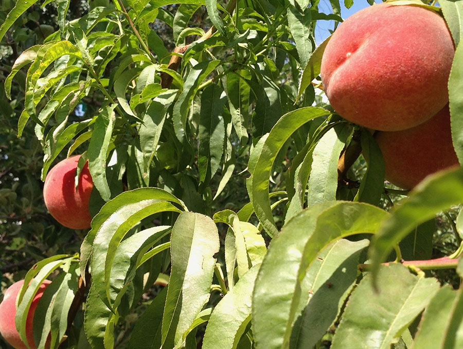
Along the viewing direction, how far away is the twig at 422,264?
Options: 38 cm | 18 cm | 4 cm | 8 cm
38 cm
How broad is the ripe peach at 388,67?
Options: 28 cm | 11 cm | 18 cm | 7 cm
7 cm
